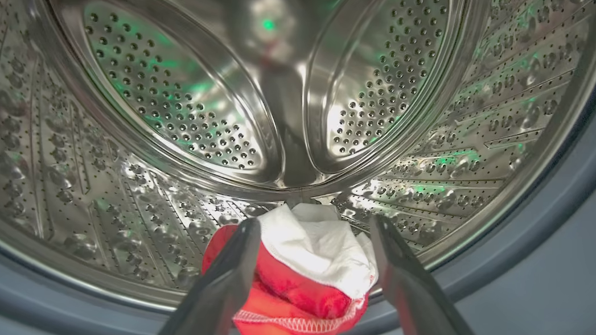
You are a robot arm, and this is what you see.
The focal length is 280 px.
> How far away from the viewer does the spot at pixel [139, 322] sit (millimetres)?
192 mm
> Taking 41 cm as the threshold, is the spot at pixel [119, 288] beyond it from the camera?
no
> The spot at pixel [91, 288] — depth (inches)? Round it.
7 in
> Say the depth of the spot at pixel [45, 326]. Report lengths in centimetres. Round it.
16 cm
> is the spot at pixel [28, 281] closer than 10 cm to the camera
no
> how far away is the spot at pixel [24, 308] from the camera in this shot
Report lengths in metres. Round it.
0.15 m
